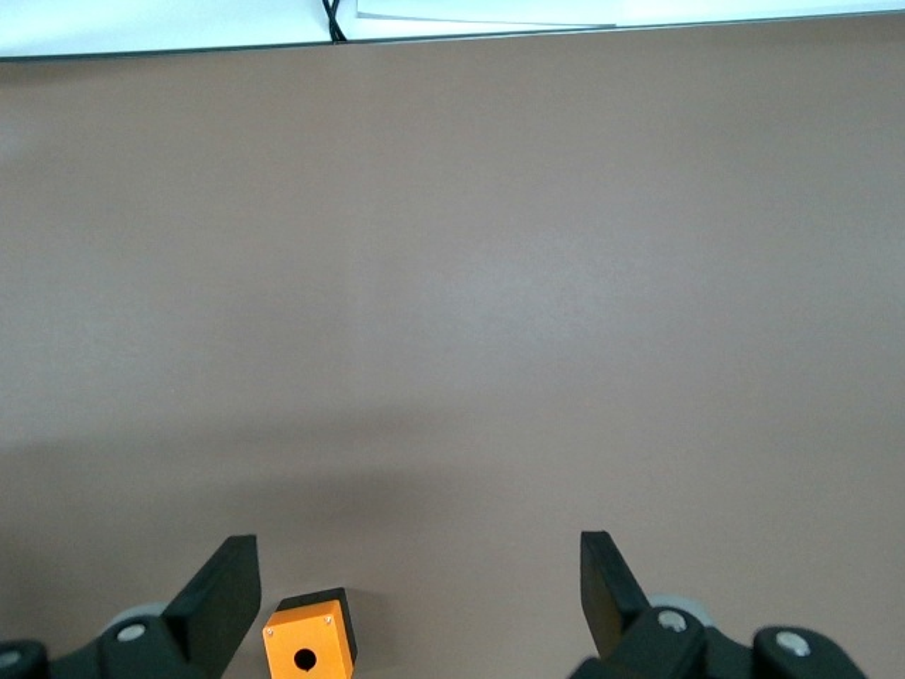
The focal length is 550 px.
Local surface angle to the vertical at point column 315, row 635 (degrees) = 89
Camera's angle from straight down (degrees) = 1
